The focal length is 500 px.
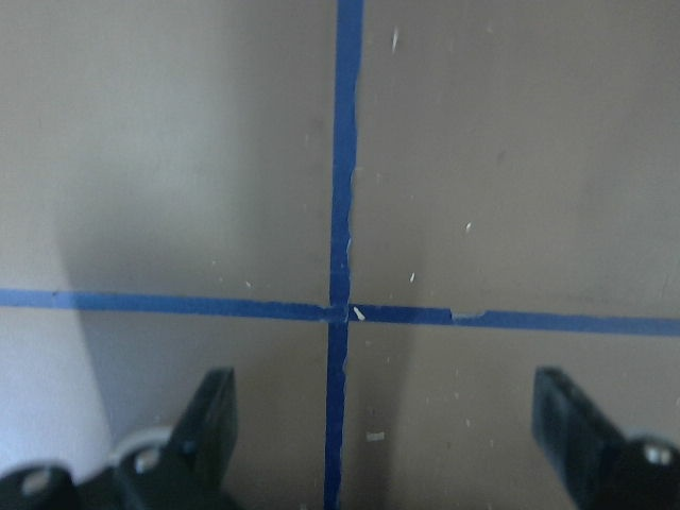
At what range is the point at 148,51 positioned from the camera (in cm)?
19.8

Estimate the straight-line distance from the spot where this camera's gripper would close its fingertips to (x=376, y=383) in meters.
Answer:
0.105

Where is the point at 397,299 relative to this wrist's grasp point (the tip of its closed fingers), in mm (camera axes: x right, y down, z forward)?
(12, -17, 80)

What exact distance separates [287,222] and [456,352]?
107 millimetres

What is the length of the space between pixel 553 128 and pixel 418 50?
2.52 inches

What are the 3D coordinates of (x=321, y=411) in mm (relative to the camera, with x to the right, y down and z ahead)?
(-15, 86, 270)

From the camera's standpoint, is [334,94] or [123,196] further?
[123,196]

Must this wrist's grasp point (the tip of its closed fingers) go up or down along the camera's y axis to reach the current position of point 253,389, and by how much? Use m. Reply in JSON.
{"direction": "down", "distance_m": 0.034}

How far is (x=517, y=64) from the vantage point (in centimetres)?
19.4

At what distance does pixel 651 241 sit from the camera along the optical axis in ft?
0.729

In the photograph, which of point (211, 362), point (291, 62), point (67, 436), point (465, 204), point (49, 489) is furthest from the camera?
point (67, 436)

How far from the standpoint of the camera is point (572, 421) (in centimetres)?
11.7

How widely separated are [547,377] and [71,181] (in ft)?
0.685

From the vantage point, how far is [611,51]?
7.52 inches

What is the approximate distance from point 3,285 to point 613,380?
31.1cm

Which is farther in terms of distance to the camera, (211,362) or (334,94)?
(211,362)

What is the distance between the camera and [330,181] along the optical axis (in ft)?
0.710

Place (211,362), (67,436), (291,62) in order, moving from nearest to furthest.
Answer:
(291,62), (211,362), (67,436)

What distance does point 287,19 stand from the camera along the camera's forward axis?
19.1 cm

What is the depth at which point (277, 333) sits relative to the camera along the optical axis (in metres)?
0.250

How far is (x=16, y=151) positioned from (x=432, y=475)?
26.9 cm

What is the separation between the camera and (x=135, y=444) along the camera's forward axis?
28.2 cm

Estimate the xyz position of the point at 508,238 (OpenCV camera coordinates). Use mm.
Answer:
(72, -7, 224)

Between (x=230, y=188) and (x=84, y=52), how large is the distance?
0.078m

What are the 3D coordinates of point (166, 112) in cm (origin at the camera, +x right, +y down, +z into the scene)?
(-7.6, -5.9, 20.8)

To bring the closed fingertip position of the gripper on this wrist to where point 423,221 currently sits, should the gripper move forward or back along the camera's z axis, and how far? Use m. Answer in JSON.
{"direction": "forward", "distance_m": 0.063}

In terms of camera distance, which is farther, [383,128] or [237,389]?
[237,389]
